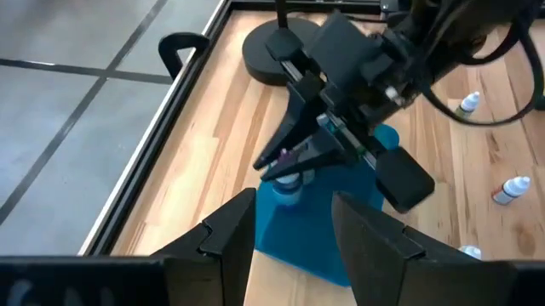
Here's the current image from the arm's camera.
Q: After turning this image 90 degrees to the right, is the white cap at (x=472, y=100) in the bottom or top half?
a: bottom b: top
A: a: bottom
Q: If the white-capped bottle at (x=513, y=188) were moved across to the opposite side of the gripper, which way would it go in the image, right or left?
a: left b: right
A: a: left
